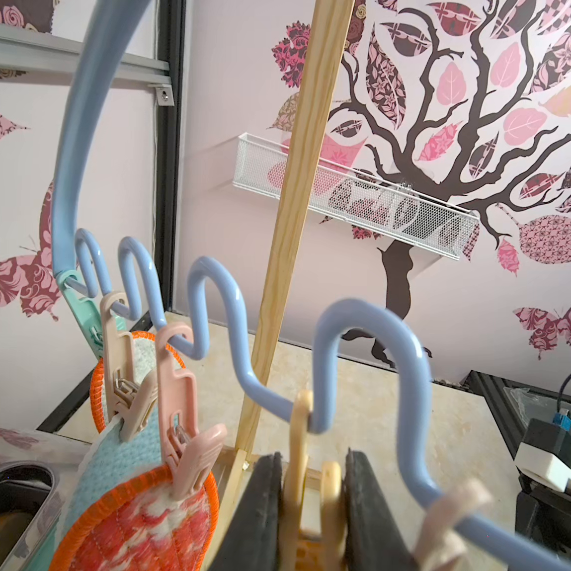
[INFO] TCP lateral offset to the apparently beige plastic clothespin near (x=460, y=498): 3.4 centimetres right.
